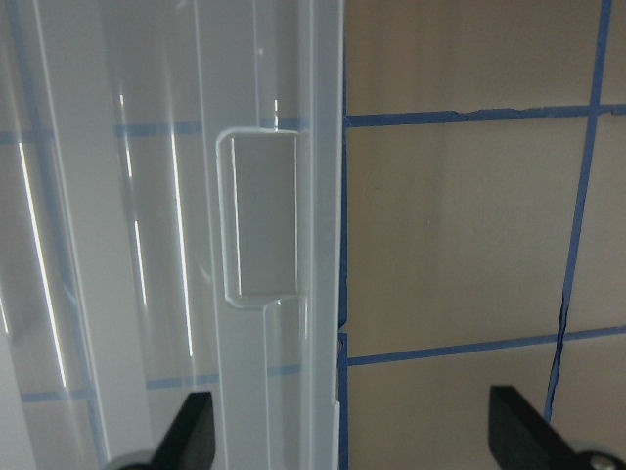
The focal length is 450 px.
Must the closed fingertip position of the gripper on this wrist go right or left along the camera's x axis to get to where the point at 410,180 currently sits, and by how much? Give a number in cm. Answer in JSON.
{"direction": "right", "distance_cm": 7.5}

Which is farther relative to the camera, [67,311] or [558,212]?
[558,212]

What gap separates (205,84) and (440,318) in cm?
31.5

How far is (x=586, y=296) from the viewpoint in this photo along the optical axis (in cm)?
48.4

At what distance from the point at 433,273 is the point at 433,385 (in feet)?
0.43

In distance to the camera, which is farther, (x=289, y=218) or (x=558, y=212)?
(x=558, y=212)

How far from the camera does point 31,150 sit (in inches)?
14.21

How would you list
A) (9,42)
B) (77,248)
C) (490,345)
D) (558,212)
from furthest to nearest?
(490,345) → (558,212) → (77,248) → (9,42)

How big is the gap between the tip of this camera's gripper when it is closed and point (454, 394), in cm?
38.3

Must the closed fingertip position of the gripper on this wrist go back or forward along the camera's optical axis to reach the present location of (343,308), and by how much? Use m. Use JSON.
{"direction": "forward", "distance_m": 0.287}

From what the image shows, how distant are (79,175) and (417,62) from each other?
296 millimetres

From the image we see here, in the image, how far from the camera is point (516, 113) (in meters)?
0.41

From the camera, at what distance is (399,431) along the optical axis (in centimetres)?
50.2

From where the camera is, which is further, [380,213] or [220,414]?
[220,414]

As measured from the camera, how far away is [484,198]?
17.01 inches

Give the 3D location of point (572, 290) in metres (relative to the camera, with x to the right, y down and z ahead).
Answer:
(0.272, 0.058, 0.479)

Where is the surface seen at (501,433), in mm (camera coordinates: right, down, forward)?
(56, 59, 136)

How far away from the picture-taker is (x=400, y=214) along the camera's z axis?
1.393ft

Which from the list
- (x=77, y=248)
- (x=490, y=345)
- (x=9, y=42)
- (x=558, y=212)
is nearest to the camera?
(x=9, y=42)

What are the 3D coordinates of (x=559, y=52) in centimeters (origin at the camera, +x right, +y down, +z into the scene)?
(21.6, -16.1, 40.0)

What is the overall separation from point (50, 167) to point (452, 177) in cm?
34.5

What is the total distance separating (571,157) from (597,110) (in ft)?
0.15

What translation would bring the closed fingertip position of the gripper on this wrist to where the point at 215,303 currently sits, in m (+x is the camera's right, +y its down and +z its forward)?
(-0.104, 0.006, 0.264)

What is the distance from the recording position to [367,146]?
400 mm

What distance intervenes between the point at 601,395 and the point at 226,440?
0.43m

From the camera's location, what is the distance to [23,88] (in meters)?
0.35

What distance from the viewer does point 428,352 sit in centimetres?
47.6
